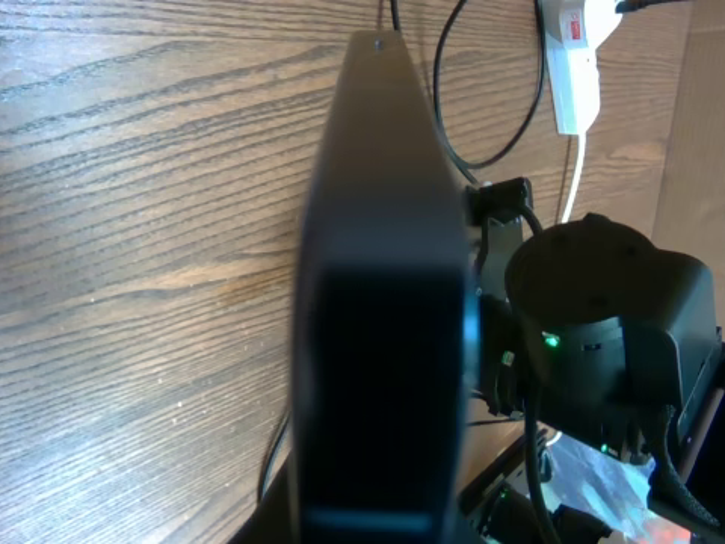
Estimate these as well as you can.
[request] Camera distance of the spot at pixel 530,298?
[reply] 20.1 cm.
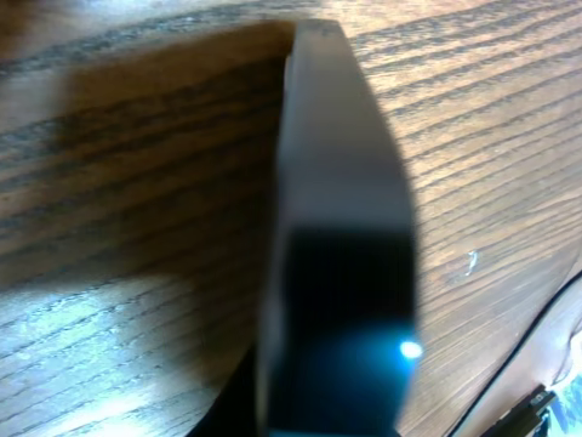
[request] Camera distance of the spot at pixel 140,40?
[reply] 6.4 cm.
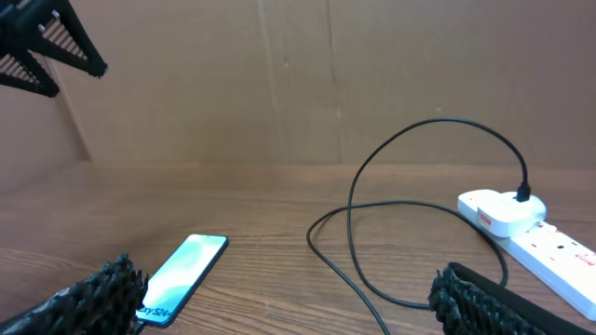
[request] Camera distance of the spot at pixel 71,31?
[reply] 29.7 cm.
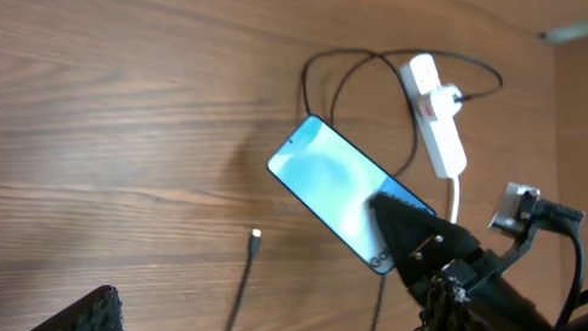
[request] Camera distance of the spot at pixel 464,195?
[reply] 73.5 cm.
